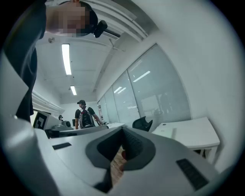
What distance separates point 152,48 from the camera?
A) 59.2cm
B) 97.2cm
B
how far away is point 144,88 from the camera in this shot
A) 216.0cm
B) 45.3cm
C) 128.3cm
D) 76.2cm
C
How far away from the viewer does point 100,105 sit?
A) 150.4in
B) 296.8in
A
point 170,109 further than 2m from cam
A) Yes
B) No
B
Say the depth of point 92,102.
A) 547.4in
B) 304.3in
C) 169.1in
C
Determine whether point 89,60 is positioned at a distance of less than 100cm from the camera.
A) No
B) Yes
A
